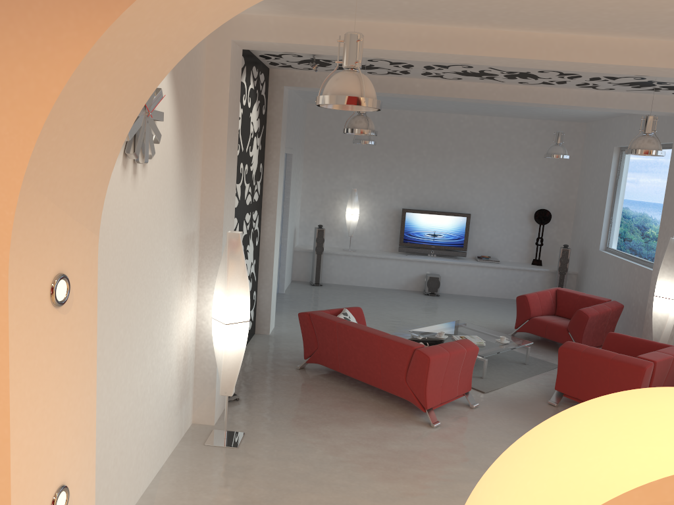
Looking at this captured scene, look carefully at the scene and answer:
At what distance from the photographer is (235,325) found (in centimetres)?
471

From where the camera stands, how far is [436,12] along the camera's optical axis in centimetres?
418

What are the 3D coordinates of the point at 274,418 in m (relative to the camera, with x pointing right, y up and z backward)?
(-0.58, -1.54, -5.42)

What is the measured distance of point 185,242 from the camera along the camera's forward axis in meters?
4.59

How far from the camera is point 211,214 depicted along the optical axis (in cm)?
491

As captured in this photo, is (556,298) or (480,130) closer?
(556,298)

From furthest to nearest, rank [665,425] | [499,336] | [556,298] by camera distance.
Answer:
[556,298] > [499,336] > [665,425]

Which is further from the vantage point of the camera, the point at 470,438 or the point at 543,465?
the point at 470,438

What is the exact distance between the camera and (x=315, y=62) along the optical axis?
21.9ft

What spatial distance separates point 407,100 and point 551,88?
3.06 metres

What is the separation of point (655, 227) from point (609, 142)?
2.28 m

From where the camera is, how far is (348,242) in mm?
12043

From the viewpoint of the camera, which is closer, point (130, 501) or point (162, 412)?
point (130, 501)

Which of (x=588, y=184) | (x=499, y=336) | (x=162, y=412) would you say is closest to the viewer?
(x=162, y=412)

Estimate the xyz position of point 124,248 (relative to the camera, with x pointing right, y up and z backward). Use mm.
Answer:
(-1250, 21, -3438)

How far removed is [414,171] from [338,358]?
6351 millimetres

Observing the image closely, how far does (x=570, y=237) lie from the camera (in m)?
11.8

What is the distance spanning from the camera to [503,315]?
10045 millimetres

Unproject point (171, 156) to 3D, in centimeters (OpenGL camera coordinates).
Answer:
(-116, 68, -410)

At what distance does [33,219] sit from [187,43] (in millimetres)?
710

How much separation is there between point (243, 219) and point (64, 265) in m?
4.88

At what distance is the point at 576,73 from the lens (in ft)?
20.2

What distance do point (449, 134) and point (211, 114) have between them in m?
7.65
